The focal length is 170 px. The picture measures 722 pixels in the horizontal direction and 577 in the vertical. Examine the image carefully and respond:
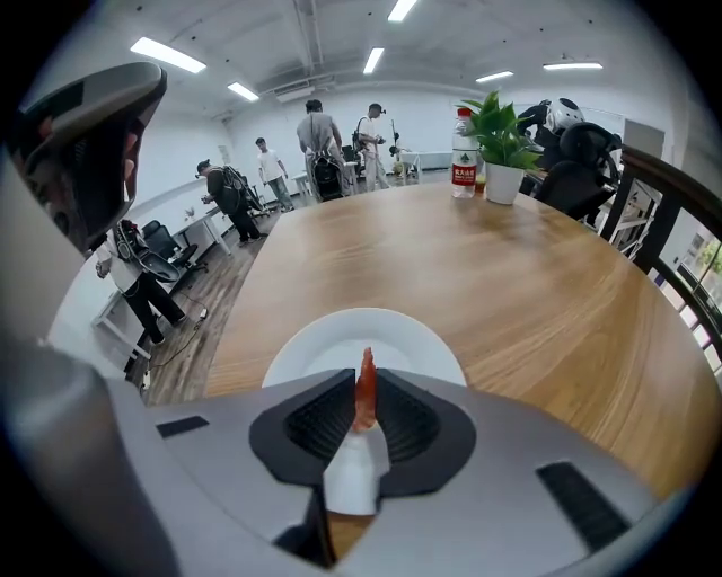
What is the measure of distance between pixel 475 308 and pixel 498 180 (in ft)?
1.24

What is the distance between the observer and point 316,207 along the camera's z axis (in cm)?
49.5

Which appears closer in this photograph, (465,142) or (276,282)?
(276,282)

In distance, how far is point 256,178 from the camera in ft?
13.81

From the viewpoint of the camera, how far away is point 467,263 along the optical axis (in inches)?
8.02

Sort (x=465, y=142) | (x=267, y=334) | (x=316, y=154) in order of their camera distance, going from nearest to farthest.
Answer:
(x=267, y=334)
(x=465, y=142)
(x=316, y=154)

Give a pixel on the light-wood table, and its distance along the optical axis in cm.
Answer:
(507,272), 17.9 cm

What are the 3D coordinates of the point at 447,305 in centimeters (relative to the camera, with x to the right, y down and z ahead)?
(8.2, 1.9, 16.2)

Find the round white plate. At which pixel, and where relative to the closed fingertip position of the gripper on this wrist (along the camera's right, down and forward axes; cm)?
[327,343], offset (-2.6, -0.4, 3.6)

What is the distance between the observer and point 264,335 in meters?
0.17

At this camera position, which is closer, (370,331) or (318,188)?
(370,331)

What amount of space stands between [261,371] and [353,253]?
19.8 centimetres

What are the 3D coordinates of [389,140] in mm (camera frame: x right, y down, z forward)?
(715, -4340, 4107)

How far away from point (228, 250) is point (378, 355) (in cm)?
325.1

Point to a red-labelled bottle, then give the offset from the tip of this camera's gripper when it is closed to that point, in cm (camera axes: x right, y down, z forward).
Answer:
(464, 147), offset (23.3, -37.5, 18.7)

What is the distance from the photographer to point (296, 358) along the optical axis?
0.437 ft

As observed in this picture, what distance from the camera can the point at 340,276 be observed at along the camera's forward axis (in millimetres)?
223

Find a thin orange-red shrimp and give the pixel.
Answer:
(368, 396)

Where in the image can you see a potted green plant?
(498, 142)

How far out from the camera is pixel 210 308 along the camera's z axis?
142.9 cm

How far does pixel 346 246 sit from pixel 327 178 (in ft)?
6.14

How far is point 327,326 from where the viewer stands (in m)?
0.15
